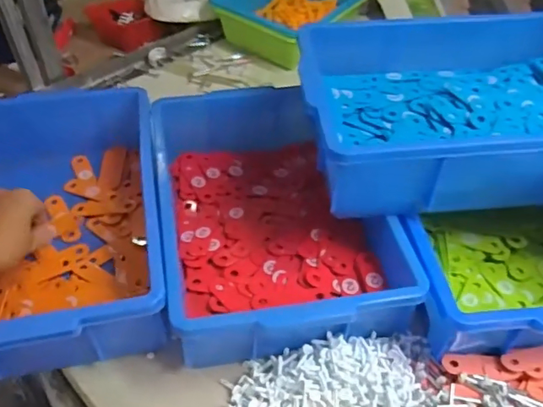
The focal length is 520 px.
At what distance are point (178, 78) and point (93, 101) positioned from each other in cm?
20.1

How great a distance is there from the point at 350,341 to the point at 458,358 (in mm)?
111

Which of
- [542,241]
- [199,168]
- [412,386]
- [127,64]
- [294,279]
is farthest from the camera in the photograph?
[127,64]

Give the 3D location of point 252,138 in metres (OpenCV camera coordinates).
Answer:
(-0.027, -0.090, 0.756)

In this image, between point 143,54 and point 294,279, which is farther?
point 143,54

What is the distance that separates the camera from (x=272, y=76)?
0.93 meters

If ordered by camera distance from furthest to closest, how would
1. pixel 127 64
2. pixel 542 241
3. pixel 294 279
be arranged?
pixel 127 64, pixel 542 241, pixel 294 279

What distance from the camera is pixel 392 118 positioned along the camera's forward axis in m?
0.62

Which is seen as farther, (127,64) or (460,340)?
(127,64)

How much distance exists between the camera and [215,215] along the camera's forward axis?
2.150ft

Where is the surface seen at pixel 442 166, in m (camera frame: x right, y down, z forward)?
(0.158, -0.032, 0.490)

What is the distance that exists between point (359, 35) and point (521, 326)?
381 millimetres

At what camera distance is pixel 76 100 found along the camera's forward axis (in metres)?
0.75

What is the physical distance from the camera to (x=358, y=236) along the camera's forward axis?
605 millimetres

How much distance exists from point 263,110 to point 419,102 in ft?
0.70

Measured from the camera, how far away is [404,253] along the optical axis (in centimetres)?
51.1

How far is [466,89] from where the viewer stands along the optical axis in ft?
2.10

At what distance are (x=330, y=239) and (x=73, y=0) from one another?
3.013 ft

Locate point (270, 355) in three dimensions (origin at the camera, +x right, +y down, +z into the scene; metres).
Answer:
(-0.001, 0.158, 0.523)

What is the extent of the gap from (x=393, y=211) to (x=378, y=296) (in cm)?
9.4

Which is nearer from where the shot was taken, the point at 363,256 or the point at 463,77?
the point at 363,256

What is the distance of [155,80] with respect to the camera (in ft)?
3.02

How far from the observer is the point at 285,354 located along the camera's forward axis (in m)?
0.52
